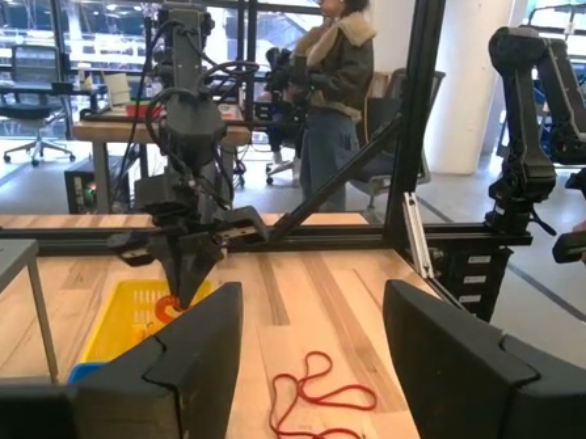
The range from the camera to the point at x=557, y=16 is 13.4 ft.
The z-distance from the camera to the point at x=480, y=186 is 13.3 ft.
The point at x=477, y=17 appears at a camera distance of 12.3 ft.
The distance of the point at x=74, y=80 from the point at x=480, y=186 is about 12.7 ft.
